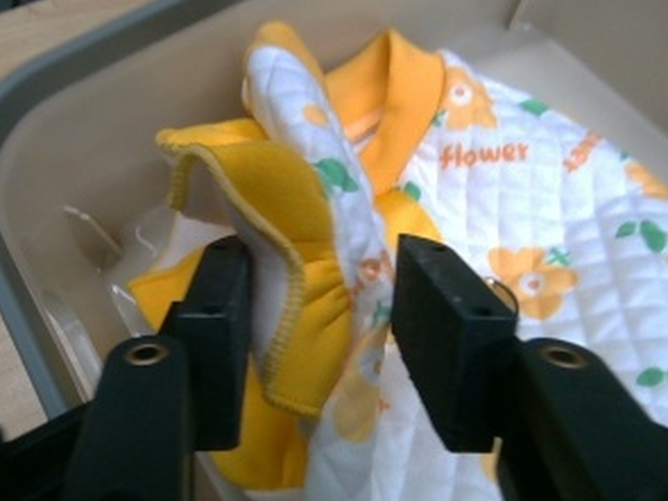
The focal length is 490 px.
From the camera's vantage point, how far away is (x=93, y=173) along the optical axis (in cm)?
16.5

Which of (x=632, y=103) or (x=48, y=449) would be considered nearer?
(x=48, y=449)

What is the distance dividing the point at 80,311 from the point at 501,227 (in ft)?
0.478

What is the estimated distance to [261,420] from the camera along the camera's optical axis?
0.114 metres

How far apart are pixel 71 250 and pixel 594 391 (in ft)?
0.526

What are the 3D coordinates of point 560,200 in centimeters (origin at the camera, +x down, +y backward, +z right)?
(-1.8, -18.6, 8.0)

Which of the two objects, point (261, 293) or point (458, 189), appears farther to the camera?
point (458, 189)

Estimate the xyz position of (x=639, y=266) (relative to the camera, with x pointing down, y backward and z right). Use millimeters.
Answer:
(5, -164, 94)

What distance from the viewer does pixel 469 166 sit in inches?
7.48

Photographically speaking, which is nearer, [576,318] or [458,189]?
[576,318]

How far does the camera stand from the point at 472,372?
78 mm

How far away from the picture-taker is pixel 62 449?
0.061 meters

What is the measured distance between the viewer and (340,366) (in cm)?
11.0

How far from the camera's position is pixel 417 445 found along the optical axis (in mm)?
116

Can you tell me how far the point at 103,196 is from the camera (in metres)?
0.176

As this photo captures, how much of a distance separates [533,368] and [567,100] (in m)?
0.217

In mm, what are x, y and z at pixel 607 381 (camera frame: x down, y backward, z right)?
(17, -67, 35)

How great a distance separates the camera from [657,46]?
0.225 metres

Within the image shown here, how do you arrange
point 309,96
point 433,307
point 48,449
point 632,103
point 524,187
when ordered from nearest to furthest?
point 48,449, point 433,307, point 309,96, point 524,187, point 632,103

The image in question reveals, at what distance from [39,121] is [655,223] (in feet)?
0.648

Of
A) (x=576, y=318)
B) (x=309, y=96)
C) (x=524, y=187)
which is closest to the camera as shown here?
(x=309, y=96)

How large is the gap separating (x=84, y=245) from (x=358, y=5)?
13.9 centimetres

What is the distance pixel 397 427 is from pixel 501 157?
4.60 inches
